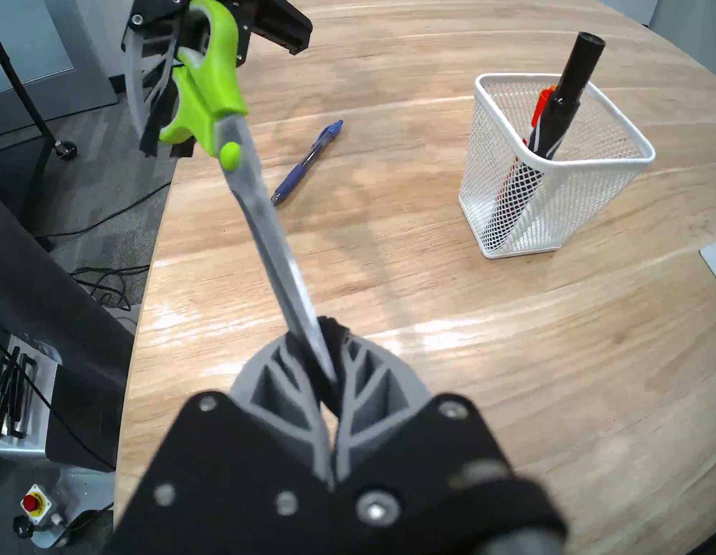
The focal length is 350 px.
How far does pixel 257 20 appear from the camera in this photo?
0.178 metres

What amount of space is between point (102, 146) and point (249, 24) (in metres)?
1.767

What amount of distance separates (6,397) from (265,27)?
31.24 inches

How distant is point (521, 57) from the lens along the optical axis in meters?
0.477

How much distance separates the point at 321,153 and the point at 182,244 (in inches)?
6.35

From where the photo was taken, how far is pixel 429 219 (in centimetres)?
29.8

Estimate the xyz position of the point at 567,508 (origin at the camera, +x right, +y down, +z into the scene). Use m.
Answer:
(0.122, 0.135, 0.188)

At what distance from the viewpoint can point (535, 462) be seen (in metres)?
0.203

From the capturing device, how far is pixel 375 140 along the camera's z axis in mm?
353

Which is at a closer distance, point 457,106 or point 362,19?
point 457,106

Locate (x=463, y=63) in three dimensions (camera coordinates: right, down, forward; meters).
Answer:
(0.152, -0.297, 0.453)

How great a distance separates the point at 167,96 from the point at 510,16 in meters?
0.706

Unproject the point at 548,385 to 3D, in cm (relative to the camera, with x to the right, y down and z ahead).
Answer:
(12.4, 7.1, 22.7)

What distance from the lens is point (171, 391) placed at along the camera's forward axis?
0.214 metres

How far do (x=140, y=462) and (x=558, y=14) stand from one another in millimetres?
951

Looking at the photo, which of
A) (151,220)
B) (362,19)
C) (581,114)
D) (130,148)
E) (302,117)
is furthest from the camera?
(130,148)

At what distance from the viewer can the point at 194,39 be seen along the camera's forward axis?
0.153m

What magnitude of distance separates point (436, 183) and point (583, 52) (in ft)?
0.582

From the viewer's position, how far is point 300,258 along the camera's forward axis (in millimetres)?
271

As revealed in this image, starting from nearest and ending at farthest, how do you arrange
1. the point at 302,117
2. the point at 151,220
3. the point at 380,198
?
the point at 380,198, the point at 302,117, the point at 151,220

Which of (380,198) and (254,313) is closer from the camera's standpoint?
(254,313)

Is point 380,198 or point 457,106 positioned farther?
point 457,106

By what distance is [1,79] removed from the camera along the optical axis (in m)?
1.282
